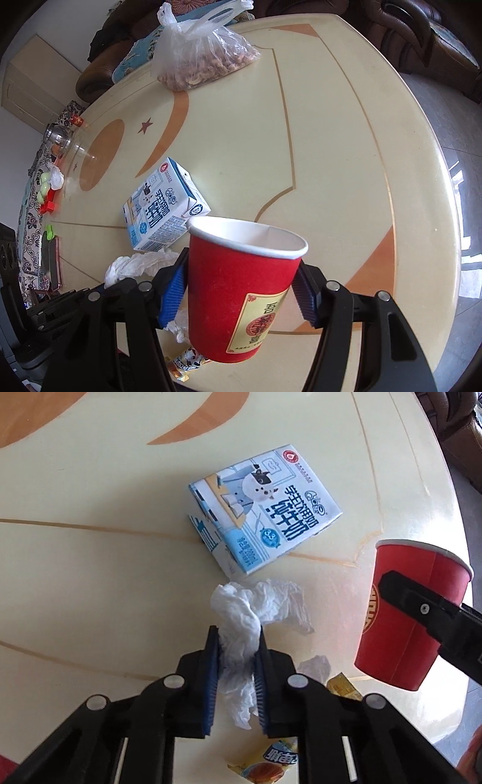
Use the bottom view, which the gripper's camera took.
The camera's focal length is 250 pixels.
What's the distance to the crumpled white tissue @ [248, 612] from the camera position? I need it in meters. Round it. About 0.11 meters
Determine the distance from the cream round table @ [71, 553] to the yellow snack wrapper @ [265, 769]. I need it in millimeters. About 207 millimeters
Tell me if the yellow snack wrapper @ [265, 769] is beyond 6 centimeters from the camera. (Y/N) Y
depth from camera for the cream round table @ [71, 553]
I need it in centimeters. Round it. About 15 centimeters
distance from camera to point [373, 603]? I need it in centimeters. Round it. About 14 centimeters
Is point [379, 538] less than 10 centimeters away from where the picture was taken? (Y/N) N
